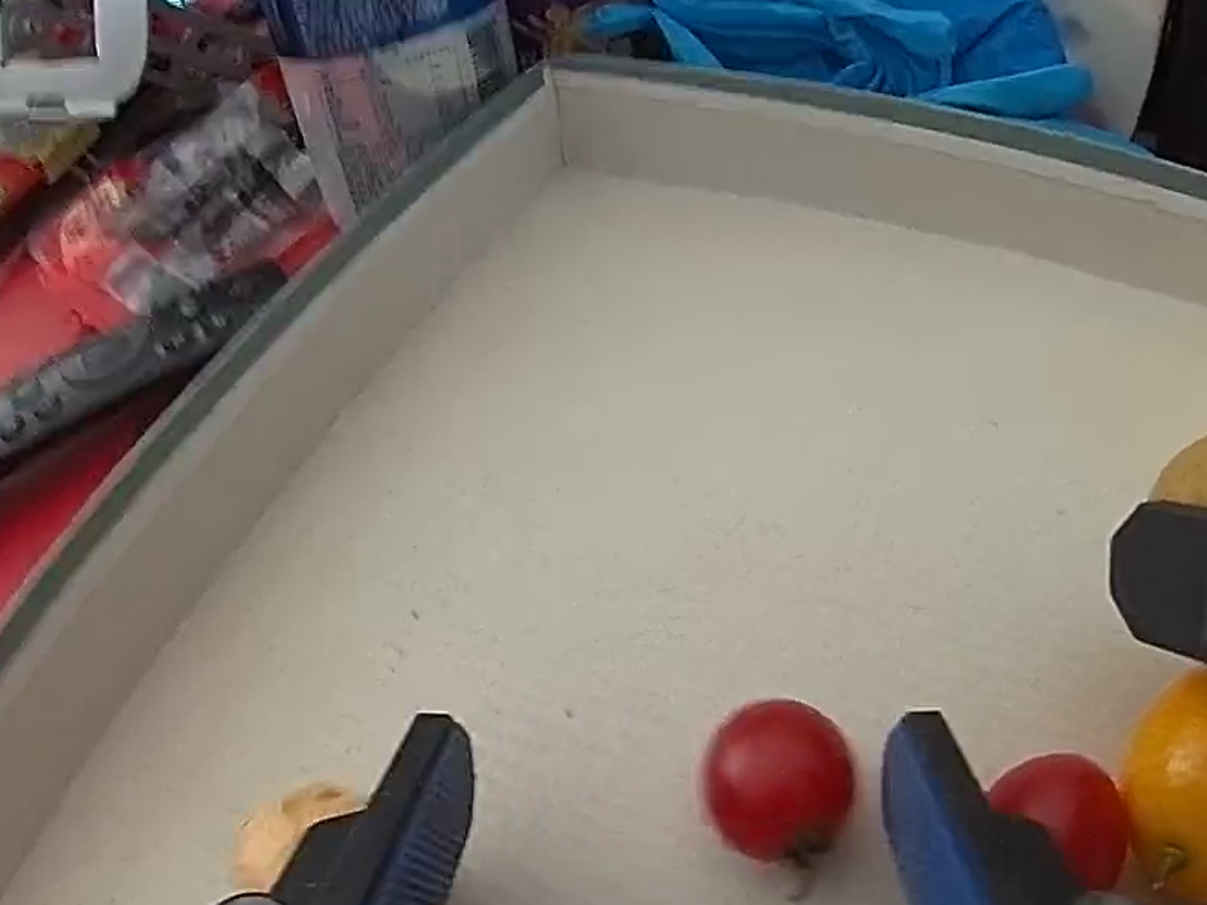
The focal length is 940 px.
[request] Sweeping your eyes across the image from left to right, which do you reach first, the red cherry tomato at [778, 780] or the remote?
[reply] The remote.
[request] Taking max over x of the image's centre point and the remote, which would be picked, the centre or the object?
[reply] The centre.
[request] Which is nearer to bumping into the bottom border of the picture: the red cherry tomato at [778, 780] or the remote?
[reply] The red cherry tomato.
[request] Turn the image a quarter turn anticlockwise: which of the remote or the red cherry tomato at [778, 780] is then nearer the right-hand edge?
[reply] The red cherry tomato.
